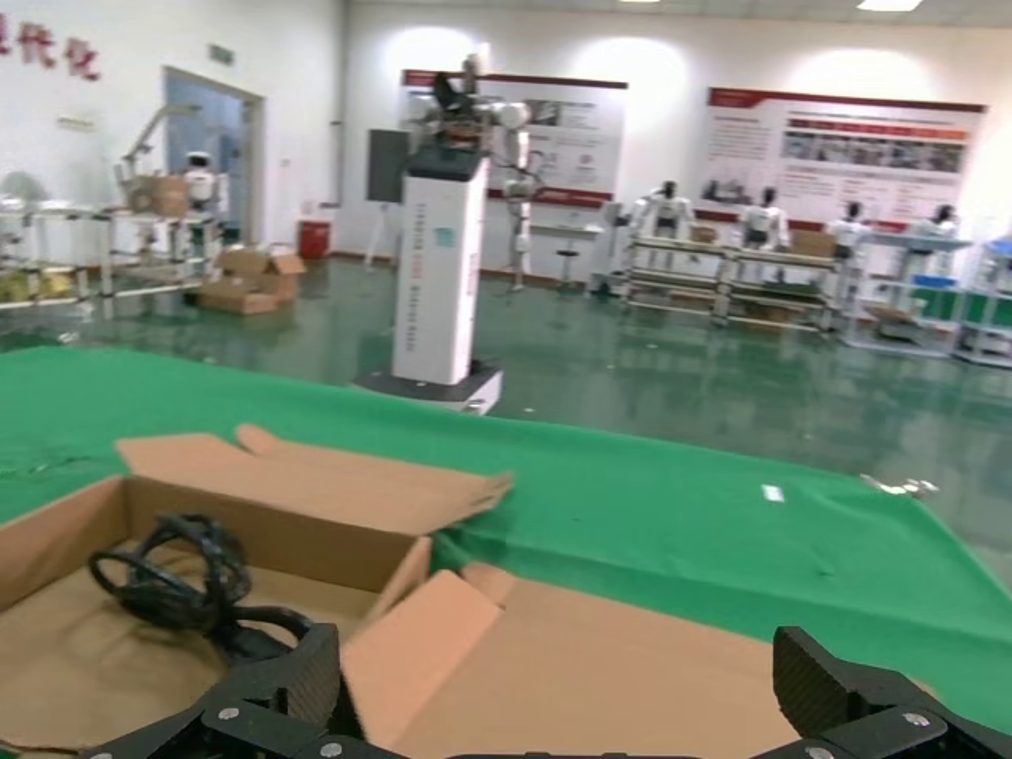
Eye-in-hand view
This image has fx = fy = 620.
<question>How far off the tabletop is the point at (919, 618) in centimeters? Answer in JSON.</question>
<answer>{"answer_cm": 0.0}</answer>
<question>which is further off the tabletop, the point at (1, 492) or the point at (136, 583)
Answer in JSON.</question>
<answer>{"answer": "point at (136, 583)"}</answer>
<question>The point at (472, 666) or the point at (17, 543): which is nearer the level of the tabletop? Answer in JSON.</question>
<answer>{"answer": "point at (472, 666)"}</answer>
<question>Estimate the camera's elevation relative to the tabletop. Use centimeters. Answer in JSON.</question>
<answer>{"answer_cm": 27.1}</answer>
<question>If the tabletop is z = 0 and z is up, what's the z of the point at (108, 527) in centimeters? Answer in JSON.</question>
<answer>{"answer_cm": 1.7}</answer>
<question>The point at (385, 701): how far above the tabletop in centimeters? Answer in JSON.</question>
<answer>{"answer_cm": 3.7}</answer>
